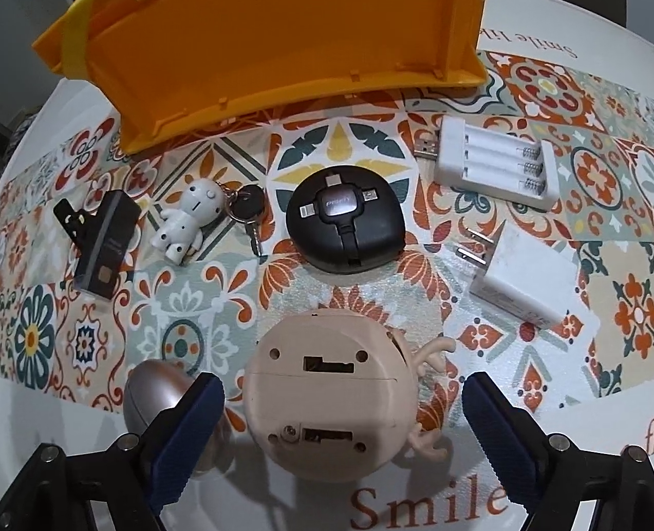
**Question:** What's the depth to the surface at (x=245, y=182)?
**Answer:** In this image, the depth of the surface at (x=245, y=182) is roughly 19.1cm.

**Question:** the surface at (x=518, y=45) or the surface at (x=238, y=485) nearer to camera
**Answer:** Measured from the camera, the closer of the surface at (x=518, y=45) and the surface at (x=238, y=485) is the surface at (x=238, y=485).

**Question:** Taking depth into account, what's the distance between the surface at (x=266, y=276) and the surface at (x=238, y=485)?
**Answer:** The straight-line distance between the surface at (x=266, y=276) and the surface at (x=238, y=485) is 11.2cm.

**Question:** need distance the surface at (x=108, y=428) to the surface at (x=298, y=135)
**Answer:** The Euclidean distance from the surface at (x=108, y=428) to the surface at (x=298, y=135) measures 23.0cm.

